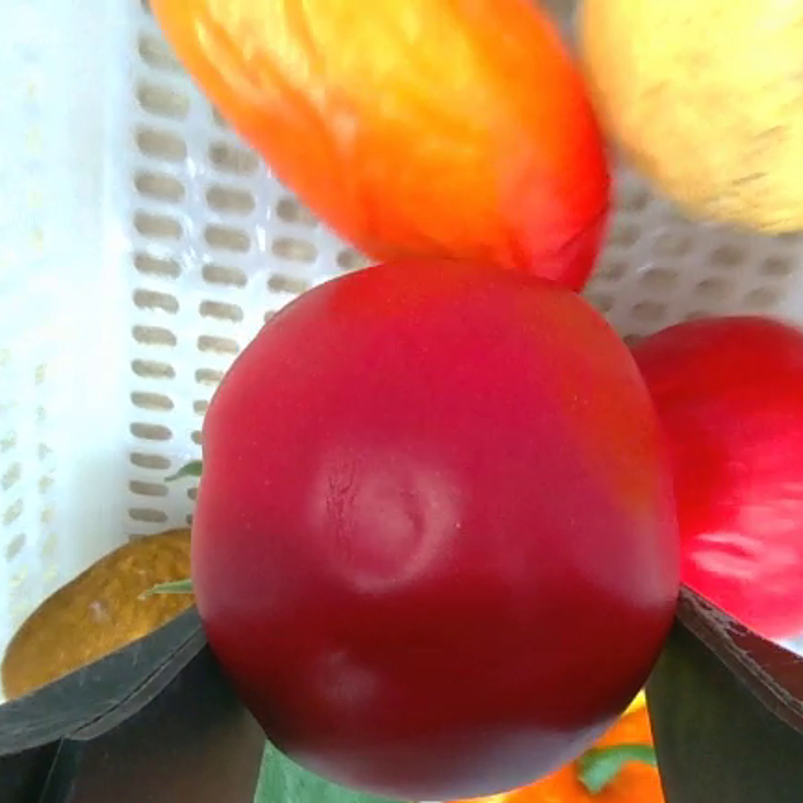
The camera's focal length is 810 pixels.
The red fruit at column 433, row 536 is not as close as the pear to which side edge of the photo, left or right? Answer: right
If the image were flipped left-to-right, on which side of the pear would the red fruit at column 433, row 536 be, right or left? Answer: right
